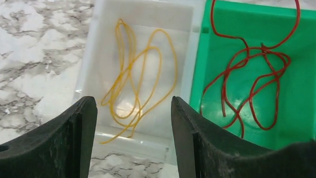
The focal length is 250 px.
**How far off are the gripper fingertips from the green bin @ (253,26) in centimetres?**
18cm.

